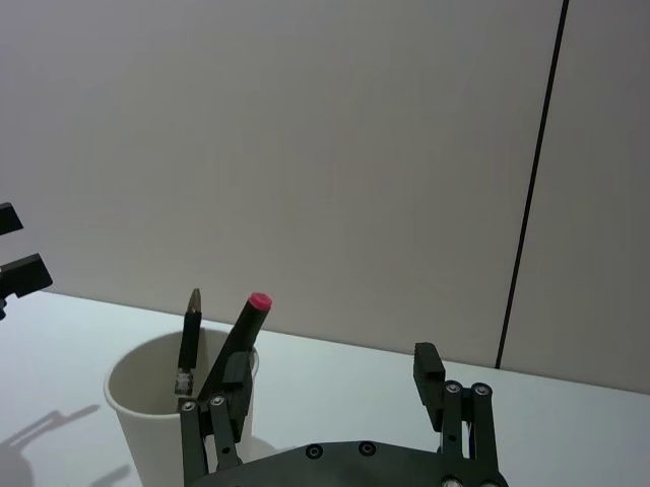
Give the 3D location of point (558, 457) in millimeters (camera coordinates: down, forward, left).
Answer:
(190, 352, -208)

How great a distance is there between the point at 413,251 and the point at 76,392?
378 mm

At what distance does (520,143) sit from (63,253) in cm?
58.5

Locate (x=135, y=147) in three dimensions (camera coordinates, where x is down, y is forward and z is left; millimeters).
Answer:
(-111, 460, 217)

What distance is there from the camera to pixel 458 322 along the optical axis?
1.420 feet

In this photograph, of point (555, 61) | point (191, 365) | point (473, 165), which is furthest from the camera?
point (473, 165)

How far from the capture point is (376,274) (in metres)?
0.438

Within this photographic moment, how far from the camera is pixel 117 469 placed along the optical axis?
33.3 cm

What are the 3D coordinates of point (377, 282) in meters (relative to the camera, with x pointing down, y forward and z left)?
(0.043, 0.441, -0.059)

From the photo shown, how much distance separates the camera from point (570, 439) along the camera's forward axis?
0.366 m

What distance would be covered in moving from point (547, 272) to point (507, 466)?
18.1 cm

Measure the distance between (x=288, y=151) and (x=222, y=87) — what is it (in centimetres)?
9.3

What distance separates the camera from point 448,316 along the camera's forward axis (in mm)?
434

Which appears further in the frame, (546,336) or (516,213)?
(546,336)

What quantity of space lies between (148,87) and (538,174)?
40.1 centimetres

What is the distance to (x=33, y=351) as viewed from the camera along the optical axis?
46.3 centimetres

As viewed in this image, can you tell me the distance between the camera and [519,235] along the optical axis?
1.248 feet

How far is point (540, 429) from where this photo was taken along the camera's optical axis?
0.376 metres

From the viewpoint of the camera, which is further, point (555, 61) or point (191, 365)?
point (555, 61)

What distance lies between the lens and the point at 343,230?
1.405 ft

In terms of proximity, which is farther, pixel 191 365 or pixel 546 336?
pixel 546 336

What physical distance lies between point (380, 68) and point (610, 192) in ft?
0.748

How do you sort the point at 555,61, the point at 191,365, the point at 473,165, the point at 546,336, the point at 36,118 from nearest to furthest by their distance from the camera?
the point at 191,365
the point at 555,61
the point at 473,165
the point at 546,336
the point at 36,118
